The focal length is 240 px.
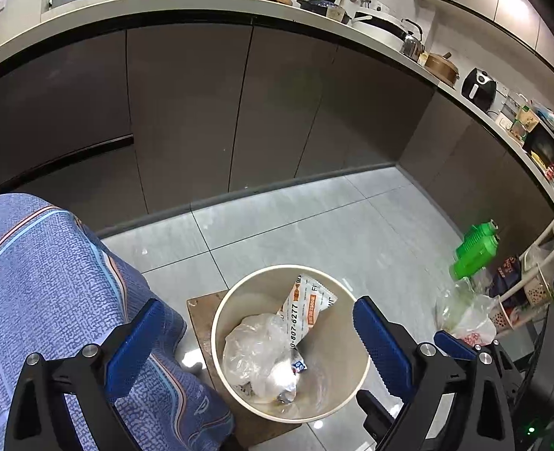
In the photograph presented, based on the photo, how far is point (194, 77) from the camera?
52.6 centimetres

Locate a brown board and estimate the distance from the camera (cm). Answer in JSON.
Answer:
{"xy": [205, 325], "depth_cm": 45.4}

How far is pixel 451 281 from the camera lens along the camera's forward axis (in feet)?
3.402

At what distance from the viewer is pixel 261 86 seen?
0.662m

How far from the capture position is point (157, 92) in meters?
0.501

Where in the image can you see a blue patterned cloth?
(35, 286)

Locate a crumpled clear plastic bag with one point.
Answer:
(255,348)

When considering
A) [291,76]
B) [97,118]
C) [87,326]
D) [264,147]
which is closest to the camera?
[87,326]

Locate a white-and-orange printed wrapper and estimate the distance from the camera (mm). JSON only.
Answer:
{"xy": [305, 309], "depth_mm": 314}

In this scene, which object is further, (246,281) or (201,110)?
(201,110)

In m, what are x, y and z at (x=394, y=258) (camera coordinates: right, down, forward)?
(0.571, 0.153, 1.039)

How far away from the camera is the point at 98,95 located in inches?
15.73

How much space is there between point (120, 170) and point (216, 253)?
44.9cm

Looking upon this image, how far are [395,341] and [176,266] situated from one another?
810 mm

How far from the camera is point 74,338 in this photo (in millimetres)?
104

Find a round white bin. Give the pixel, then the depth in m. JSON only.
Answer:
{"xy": [338, 367], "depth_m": 0.296}

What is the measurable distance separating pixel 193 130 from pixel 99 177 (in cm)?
33.5

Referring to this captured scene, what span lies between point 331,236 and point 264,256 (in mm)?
330

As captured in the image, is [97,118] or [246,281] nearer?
[246,281]

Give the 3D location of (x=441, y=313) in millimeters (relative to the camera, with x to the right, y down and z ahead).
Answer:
(780, 395, 854)

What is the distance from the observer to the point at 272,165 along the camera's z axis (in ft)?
3.249

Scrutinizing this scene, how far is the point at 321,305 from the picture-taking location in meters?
0.305
